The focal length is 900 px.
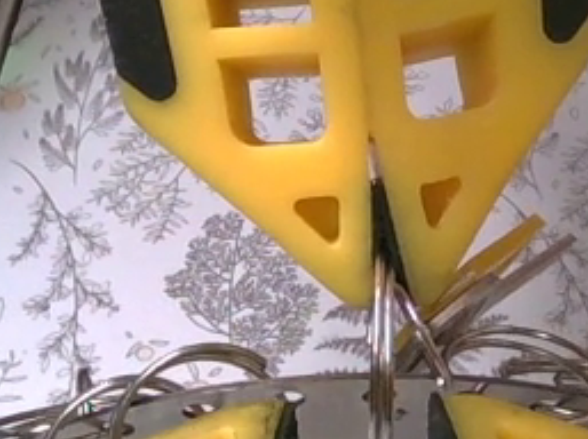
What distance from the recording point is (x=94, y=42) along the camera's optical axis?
1.418 feet

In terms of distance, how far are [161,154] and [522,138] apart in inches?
12.27

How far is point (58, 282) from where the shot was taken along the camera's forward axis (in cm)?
35.7

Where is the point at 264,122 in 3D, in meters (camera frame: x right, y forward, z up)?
(-0.013, 0.409, 0.045)

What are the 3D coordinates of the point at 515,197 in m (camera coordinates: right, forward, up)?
(0.099, 0.394, 0.010)

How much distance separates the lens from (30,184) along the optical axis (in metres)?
0.383

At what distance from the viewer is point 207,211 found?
14.98 inches

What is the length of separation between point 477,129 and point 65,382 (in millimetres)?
268

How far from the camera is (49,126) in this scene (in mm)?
400

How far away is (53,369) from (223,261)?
75 mm

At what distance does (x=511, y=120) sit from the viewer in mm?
95

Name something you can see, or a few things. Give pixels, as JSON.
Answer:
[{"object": "yellow-tagged key", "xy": [497, 257]}, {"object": "thin keyring", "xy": [383, 344]}]

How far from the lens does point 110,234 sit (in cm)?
37.1

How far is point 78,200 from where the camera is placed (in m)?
0.380

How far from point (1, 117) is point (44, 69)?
0.033 metres
